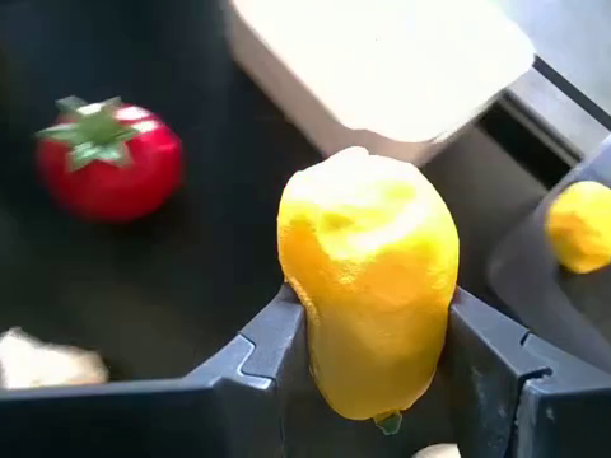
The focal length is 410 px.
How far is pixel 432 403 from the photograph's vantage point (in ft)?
0.840

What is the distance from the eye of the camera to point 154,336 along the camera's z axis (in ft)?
0.832

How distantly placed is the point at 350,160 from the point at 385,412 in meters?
0.065

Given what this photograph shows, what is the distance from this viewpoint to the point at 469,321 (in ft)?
0.259

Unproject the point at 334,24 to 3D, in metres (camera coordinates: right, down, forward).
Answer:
(0.020, -0.142, 0.288)

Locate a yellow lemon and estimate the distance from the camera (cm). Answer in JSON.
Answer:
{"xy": [365, 286], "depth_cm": 8.7}

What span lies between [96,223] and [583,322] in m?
0.341

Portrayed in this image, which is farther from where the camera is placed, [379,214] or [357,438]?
[357,438]

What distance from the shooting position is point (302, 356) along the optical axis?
2.93 inches

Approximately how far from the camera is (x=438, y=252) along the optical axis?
0.088 metres

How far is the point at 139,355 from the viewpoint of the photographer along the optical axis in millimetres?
249

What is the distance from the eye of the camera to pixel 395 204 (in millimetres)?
90

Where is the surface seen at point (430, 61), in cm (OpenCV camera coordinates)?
(8.8, -11.7, 28.3)

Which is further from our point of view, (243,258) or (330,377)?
(243,258)

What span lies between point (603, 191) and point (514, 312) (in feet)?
0.340

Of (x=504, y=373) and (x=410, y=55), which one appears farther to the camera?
(x=410, y=55)

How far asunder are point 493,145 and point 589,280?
0.130m

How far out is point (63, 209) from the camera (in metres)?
0.276
